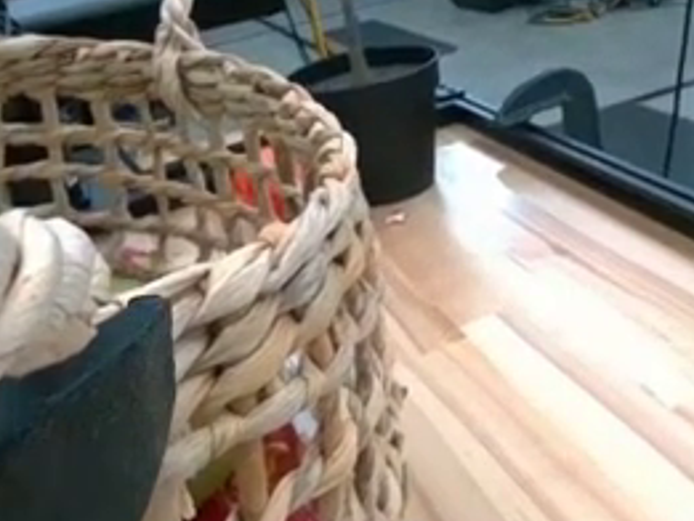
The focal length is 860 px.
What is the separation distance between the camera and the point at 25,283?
92 millimetres

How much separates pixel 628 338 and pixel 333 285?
28.9cm

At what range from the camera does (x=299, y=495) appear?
0.16 meters

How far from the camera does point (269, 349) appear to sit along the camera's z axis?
15.1cm

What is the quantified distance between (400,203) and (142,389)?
1.821 feet

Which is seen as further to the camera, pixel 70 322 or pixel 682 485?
pixel 682 485

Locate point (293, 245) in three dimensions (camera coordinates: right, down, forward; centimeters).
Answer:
(-0.9, -0.3, 15.6)

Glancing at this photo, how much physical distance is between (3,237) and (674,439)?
0.31 meters

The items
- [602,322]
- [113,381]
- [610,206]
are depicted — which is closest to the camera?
[113,381]

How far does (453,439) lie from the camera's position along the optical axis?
378 mm

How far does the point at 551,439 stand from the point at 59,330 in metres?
0.30

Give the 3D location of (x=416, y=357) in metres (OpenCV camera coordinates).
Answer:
(0.036, 0.048, 0.445)

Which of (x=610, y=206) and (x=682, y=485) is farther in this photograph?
(x=610, y=206)

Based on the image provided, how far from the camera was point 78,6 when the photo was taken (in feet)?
3.66

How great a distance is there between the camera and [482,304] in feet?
1.58

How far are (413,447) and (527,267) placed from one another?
0.17 metres

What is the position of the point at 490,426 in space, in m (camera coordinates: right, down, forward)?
(0.064, 0.072, 0.382)

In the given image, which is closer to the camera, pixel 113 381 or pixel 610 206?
pixel 113 381

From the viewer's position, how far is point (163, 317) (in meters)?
0.10

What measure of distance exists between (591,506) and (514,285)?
0.18m

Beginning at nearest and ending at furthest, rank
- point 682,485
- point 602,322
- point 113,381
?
1. point 113,381
2. point 682,485
3. point 602,322

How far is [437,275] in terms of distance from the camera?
1.719ft

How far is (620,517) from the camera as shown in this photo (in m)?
0.32
